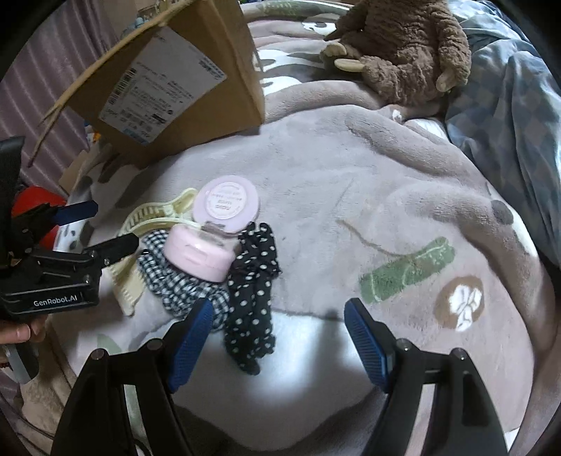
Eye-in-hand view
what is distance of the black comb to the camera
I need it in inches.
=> The camera can't see the black comb from here.
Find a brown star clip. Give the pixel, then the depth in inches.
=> This image doesn't seem to have a brown star clip in it.
From the black polka-dot scrunchie at 252,291, how far is the point at 240,82? I need it in inches.
=> 6.6 inches.
Estimate the distance from the camera to the gingham scrunchie. I need it in inches.
=> 5.4 inches.
How far away does the point at 430,124 sit from the point where this was shot? I need it in inches.
=> 6.1 inches.
